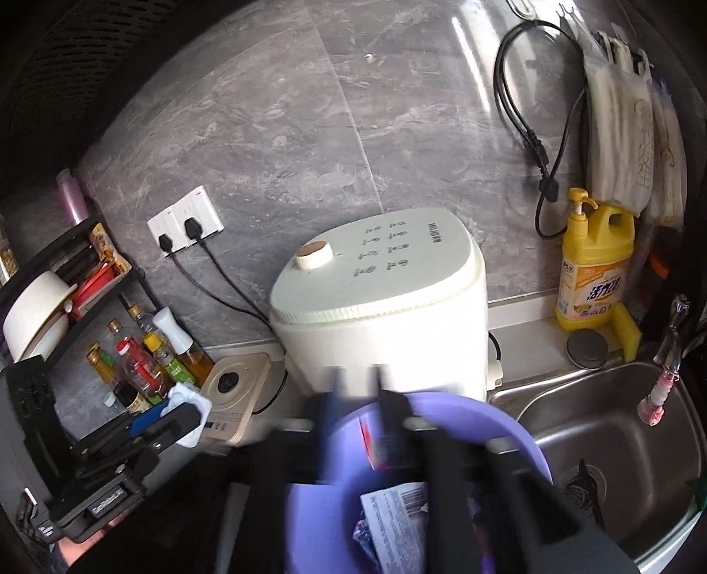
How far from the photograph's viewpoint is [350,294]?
0.201m

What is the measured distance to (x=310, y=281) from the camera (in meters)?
0.240

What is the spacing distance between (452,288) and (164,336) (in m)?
0.605

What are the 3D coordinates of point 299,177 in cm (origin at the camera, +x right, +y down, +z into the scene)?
(-7.8, -17.9, 36.0)

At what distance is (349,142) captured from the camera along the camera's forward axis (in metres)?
0.323

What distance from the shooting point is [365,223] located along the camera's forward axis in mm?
325

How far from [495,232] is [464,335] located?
0.244 m

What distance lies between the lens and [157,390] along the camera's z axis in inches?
19.20

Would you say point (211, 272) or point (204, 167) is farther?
point (211, 272)

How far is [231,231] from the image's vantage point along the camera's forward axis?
42.4 cm

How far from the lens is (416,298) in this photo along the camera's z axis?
0.592ft

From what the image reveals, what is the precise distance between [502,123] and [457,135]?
71 millimetres

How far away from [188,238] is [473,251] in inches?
18.53

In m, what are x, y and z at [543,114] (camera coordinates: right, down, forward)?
(0.266, -0.261, 0.239)

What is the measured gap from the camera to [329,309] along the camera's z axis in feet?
0.636

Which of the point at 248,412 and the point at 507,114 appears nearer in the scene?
the point at 507,114

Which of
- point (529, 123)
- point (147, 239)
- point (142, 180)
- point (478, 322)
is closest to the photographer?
point (478, 322)
